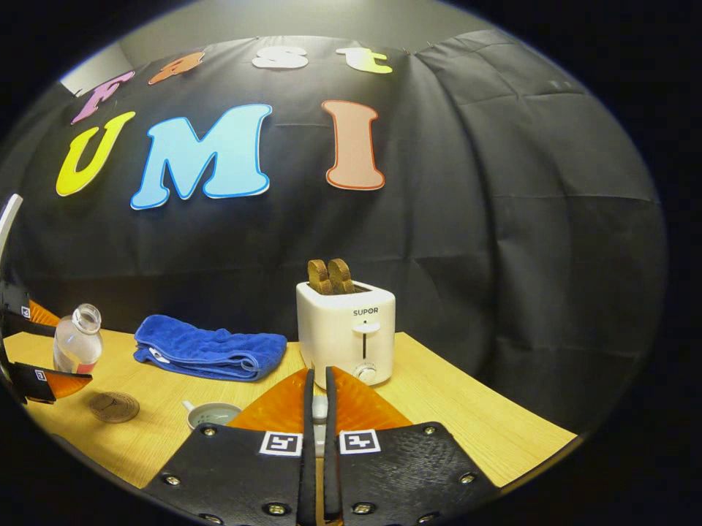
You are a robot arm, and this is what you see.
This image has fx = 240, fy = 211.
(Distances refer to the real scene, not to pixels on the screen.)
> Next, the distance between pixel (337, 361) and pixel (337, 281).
approx. 15.4 centimetres
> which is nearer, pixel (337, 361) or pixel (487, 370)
pixel (337, 361)
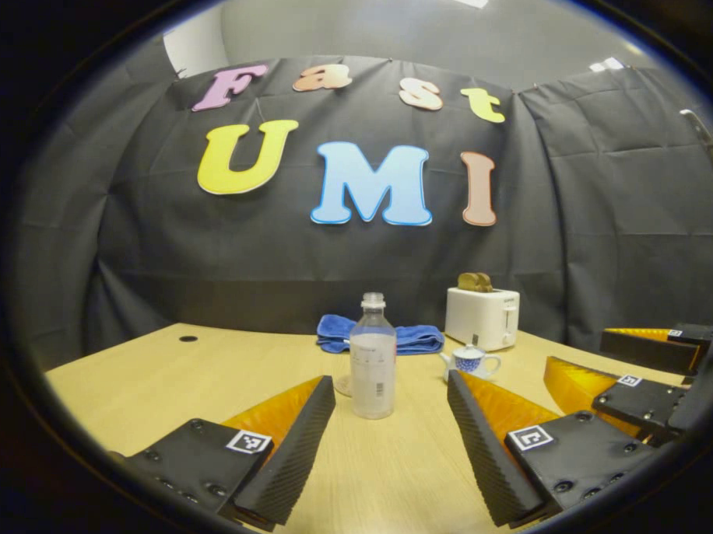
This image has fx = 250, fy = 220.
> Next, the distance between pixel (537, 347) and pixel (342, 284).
approx. 60.0 centimetres
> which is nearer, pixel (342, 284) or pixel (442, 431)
pixel (442, 431)
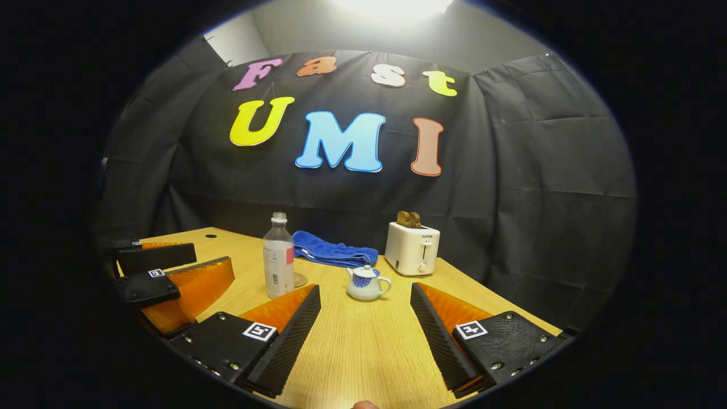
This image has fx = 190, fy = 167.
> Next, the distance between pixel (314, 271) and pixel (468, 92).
approx. 128.9 centimetres
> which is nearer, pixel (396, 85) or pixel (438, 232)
pixel (438, 232)
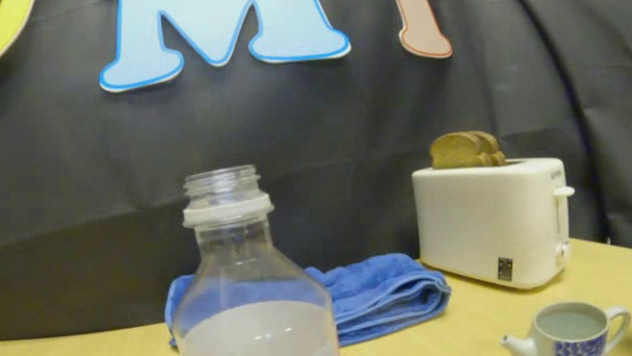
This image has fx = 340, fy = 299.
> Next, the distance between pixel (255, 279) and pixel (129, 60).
approx. 44.4 centimetres
